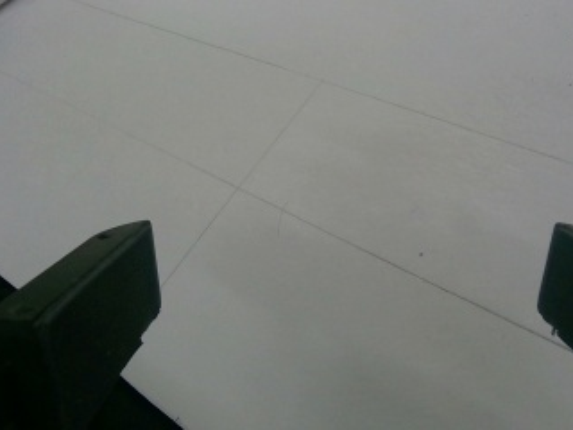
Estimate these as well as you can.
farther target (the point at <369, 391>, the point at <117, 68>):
the point at <117, 68>
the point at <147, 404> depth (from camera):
18 centimeters
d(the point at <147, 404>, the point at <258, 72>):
21 centimeters
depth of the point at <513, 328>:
16 centimeters
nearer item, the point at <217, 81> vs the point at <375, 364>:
the point at <375, 364>
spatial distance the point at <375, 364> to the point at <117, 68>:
27 centimeters
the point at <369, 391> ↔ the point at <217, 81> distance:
22 centimeters
